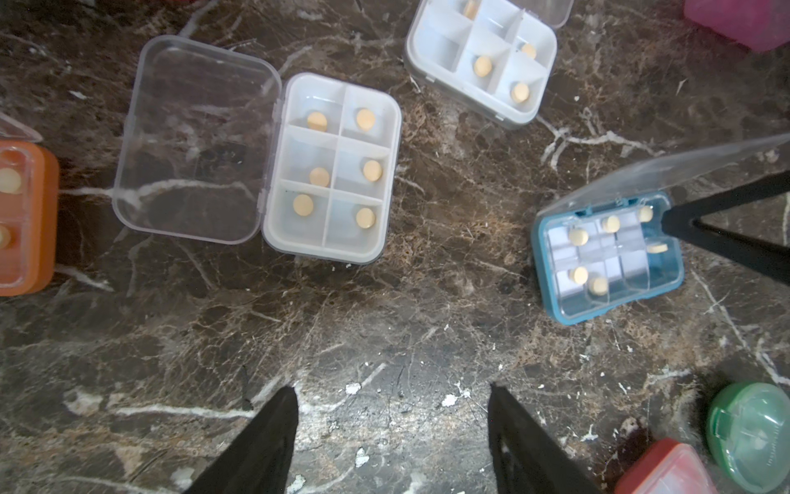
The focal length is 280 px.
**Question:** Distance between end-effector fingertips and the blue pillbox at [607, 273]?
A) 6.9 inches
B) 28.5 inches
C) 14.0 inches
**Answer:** A) 6.9 inches

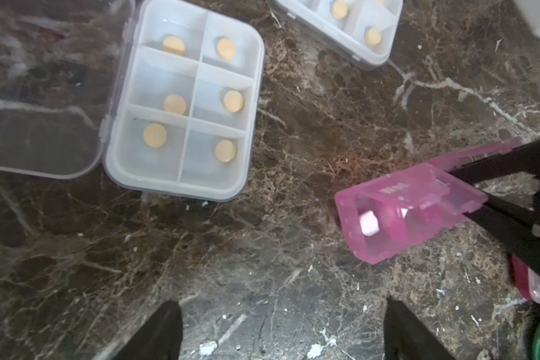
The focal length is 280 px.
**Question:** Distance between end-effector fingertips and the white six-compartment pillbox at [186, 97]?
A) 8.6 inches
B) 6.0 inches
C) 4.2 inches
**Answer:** C) 4.2 inches

